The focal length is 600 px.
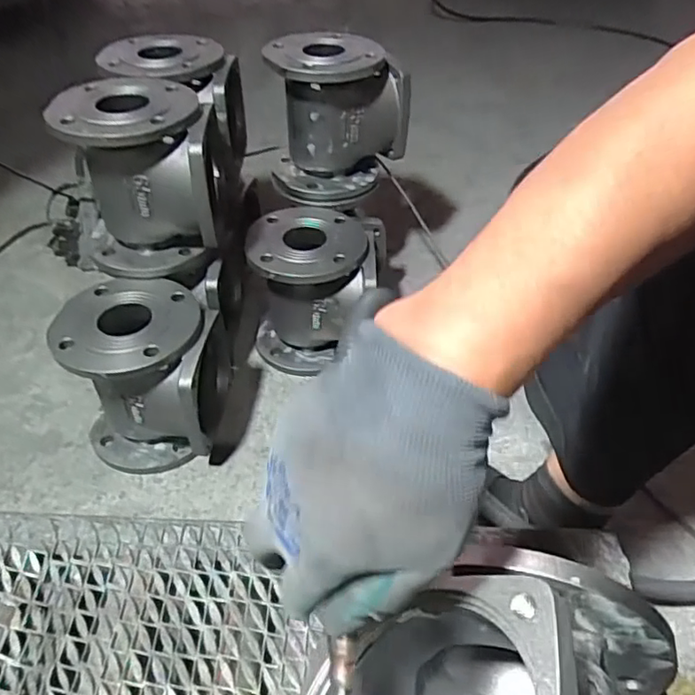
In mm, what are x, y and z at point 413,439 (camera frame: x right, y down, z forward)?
(26, 36, 235)

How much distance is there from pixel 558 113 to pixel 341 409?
4.183 feet

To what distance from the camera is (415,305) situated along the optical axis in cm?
25.9

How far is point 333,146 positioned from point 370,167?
0.08 meters

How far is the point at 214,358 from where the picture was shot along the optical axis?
2.587 ft

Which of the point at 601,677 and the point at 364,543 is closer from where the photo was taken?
the point at 364,543

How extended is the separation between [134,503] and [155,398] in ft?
0.49

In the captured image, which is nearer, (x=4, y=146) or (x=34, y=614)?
(x=34, y=614)

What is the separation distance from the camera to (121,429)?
786 millimetres

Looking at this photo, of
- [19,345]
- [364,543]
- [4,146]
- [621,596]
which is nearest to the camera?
[364,543]

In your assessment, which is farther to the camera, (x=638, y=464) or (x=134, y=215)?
(x=134, y=215)

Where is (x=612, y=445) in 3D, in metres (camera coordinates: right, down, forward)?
(0.225, 0.083, 0.506)

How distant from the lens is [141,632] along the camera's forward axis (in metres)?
0.47

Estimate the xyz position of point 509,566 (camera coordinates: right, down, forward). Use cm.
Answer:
(8.7, 11.8, 32.1)

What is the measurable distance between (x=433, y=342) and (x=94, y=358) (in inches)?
21.36

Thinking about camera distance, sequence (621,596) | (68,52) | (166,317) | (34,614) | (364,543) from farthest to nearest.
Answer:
(68,52) > (166,317) > (34,614) > (621,596) > (364,543)

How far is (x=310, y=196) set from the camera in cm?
88.8

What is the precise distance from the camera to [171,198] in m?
0.71

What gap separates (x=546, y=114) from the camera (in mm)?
1321

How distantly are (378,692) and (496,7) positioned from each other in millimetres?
1514

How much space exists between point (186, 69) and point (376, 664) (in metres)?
0.72

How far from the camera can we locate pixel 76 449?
0.82 metres

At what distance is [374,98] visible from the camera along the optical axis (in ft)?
2.65
